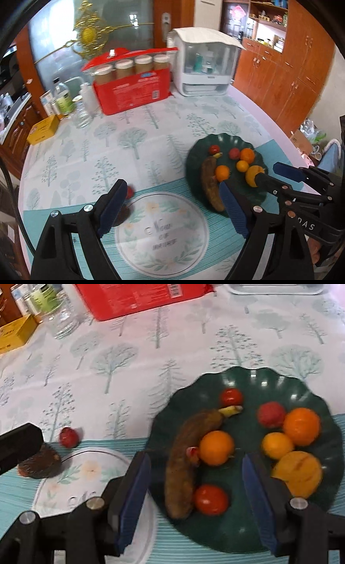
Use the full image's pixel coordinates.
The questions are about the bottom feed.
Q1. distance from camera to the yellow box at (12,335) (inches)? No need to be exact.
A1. 22in

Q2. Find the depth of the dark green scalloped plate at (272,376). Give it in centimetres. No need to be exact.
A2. 30cm

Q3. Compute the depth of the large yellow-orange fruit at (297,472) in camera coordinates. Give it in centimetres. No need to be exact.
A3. 20cm

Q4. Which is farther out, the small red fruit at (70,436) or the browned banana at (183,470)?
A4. the small red fruit

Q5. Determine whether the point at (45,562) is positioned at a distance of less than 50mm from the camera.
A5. no

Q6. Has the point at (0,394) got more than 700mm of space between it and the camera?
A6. no

